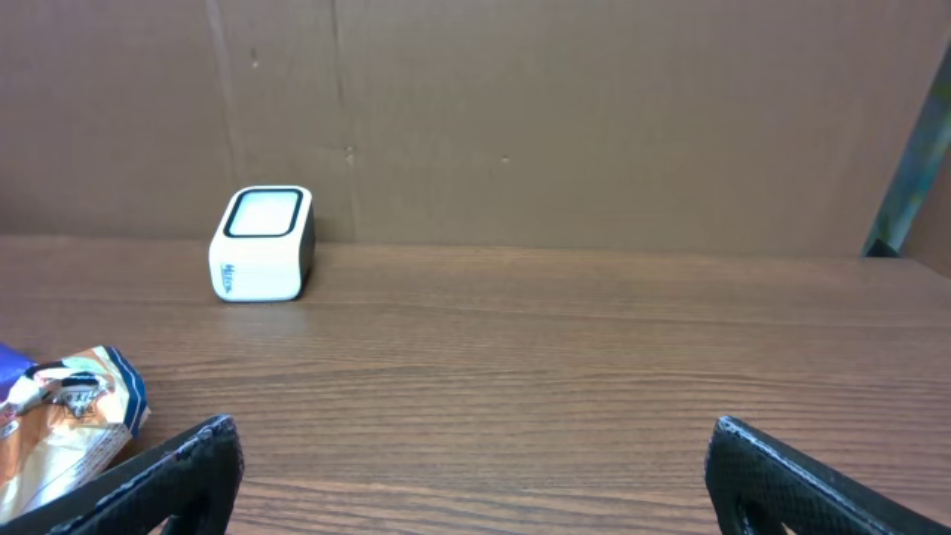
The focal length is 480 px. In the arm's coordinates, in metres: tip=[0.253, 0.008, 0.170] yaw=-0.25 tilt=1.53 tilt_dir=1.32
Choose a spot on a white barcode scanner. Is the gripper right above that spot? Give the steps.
White barcode scanner: pixel (262, 244)
Going straight down, the gripper lands: below the picture
Error right in the picture ≈ -0.210 m
Error up in the picture ≈ 0.374 m
Picture right, in the arm's axes = (cos(yaw), sin(yaw)) = (cos(-0.25), sin(-0.25)) = (0.969, -0.247)
Picture up, in the arm's axes = (-sin(yaw), cos(yaw)) = (0.247, 0.969)
Move = error right × picture right + error up × picture up = -0.210 × (0.969, -0.247) + 0.374 × (0.247, 0.969) = (-0.111, 0.414) m
Goal = tip + move = (0.253, 0.008) + (-0.111, 0.414) = (0.142, 0.422) m
Distance to move = √((-0.111)² + 0.414²) = 0.429 m
Lined up (within 0.02 m)? 0.429 ≥ 0.02, so no
